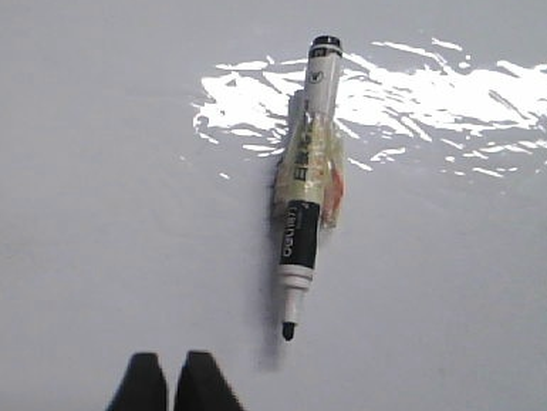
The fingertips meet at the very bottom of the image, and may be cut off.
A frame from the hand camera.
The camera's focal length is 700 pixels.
> So is the marker seen at column 310, row 185 left of the fingers, or right of them? Answer in a sentence.
Measured against the claw, the marker seen at column 310, row 185 lies right.
